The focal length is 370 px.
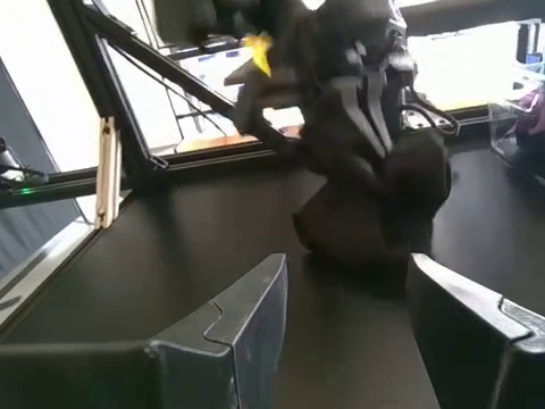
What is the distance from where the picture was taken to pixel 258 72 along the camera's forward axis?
0.842 ft

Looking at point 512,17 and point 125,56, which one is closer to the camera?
point 125,56

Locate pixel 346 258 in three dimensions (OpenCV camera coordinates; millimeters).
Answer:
(60, 43, 290)

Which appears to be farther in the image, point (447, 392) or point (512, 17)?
point (512, 17)

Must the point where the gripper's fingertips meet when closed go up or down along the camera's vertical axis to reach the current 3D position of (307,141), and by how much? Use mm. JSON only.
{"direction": "up", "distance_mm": 68}

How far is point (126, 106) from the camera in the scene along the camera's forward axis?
0.505m

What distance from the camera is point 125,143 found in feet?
1.713

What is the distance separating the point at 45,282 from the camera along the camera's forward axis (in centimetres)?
38.7

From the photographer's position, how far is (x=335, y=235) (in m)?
0.288

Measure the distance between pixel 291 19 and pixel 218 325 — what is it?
27.5 centimetres

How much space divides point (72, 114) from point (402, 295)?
105.89 inches

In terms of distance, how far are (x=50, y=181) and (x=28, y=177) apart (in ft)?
0.134

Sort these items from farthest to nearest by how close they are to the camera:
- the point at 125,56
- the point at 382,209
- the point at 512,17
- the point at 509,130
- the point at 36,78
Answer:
the point at 36,78 → the point at 512,17 → the point at 125,56 → the point at 509,130 → the point at 382,209

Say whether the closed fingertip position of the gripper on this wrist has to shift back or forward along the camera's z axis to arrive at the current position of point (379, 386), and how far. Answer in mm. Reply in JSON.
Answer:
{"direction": "forward", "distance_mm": 97}

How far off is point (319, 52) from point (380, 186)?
0.362ft

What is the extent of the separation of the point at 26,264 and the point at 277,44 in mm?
2313

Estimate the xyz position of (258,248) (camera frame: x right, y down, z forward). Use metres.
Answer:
(-0.012, 0.042, 0.356)

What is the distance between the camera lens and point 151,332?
0.953 feet

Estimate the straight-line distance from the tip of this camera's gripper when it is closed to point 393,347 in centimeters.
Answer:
14.6

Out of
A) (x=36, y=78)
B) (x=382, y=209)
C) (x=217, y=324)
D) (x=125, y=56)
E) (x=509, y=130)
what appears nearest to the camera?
(x=217, y=324)

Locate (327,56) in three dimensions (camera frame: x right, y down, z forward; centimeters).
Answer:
(4.2, -11.1, 27.2)

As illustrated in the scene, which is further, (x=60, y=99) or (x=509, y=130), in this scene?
(x=60, y=99)

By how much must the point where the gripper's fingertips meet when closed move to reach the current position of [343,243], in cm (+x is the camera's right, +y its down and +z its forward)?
(3.3, 1.2, 17.8)

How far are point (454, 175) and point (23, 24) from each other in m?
2.564

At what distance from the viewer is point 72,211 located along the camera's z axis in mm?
2444

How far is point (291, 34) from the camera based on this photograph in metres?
0.283

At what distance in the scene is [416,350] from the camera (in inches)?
8.59
